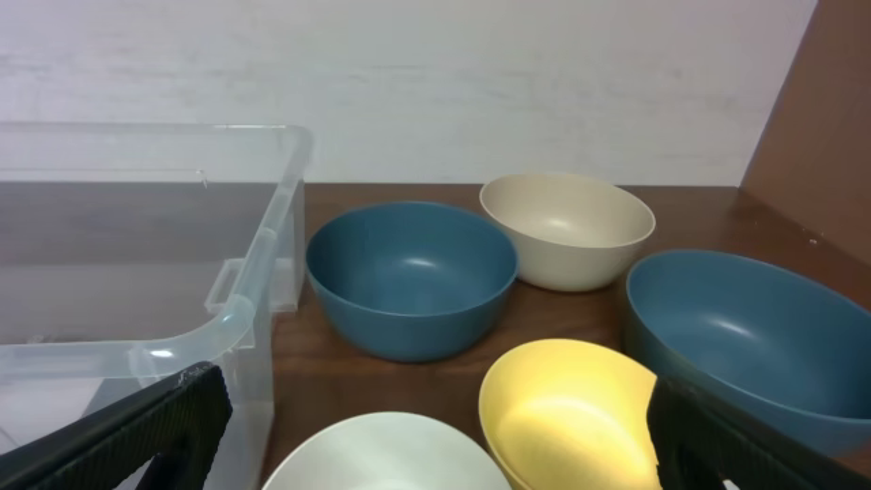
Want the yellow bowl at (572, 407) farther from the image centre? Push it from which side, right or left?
Left.

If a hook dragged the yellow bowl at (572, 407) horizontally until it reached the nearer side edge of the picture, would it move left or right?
Right.

